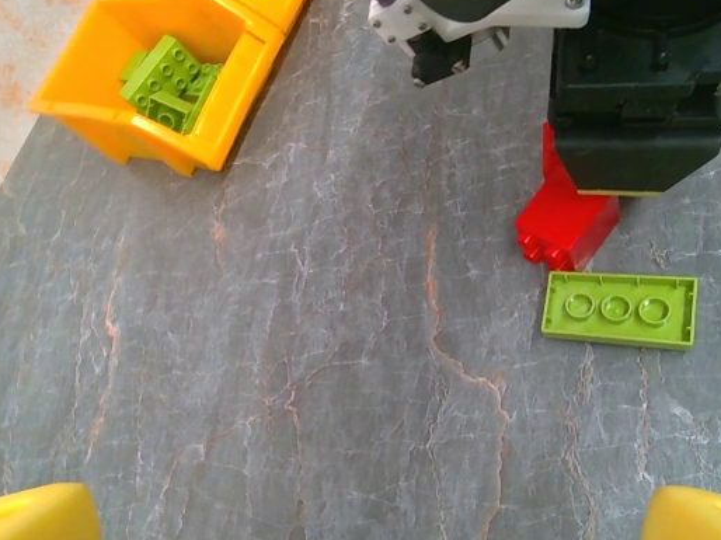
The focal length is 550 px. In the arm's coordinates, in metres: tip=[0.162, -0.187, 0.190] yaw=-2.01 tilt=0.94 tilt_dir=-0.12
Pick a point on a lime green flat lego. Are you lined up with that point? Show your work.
Lime green flat lego: at (617, 309)
Going straight down, the gripper lands at: (539, 534)
Gap right in the picture ≈ 0.050 m
Gap up in the picture ≈ 0.096 m
Picture right, in the arm's axes = (cos(yaw), sin(yaw)) = (cos(-2.01), sin(-2.01)) = (-0.425, -0.905)
Picture up, in the arm's axes = (-sin(yaw), cos(yaw)) = (0.905, -0.425)
Move = gap right · picture right + gap up · picture up = 0.050 · (-0.425, -0.905) + 0.096 · (0.905, -0.425) = (0.066, -0.086) m
Goal = tip + move = (0.162, -0.187) + (0.066, -0.086) = (0.228, -0.273) m
Distance to move = √(0.066² + (-0.086)²) = 0.108 m
Lined up (within 0.02 m)? 0.108 ≥ 0.02, so no
